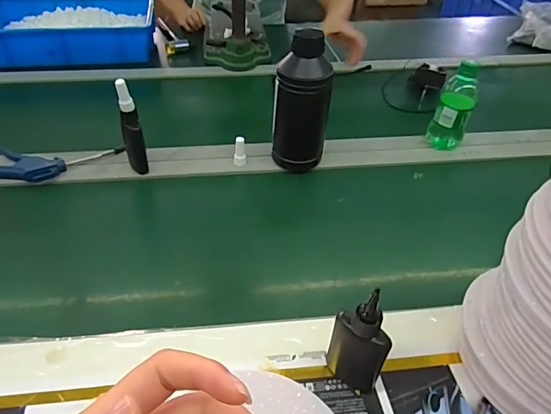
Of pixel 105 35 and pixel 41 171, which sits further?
pixel 105 35

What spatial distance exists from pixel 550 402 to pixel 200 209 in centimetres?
51.2

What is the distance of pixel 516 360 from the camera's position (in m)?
0.417

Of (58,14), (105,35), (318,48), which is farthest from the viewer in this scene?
(58,14)

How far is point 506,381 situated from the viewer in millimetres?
427

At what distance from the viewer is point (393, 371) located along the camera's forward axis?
1.612 feet

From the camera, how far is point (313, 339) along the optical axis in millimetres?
520

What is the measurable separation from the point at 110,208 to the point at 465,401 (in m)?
0.553

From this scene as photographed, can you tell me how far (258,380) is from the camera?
1.479 ft

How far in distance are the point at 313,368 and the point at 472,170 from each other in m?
0.486

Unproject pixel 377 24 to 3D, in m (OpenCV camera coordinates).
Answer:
(0.434, -0.783, 1.925)

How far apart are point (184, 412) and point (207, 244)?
1.771ft

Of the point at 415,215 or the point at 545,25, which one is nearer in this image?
the point at 415,215

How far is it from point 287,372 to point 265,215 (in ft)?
1.009

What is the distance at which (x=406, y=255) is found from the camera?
730 mm

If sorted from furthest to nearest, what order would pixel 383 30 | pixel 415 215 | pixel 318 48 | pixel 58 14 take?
1. pixel 383 30
2. pixel 58 14
3. pixel 415 215
4. pixel 318 48

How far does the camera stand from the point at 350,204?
74.1cm

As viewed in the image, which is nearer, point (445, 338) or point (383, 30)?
point (445, 338)

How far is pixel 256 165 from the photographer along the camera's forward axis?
762 millimetres

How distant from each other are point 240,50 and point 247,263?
1.769 feet

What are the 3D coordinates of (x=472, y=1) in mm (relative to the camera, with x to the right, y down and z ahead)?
(745, -779, 1729)

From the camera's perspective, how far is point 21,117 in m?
1.107

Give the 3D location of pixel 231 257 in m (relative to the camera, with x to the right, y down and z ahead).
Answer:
(-0.074, 0.083, 0.725)
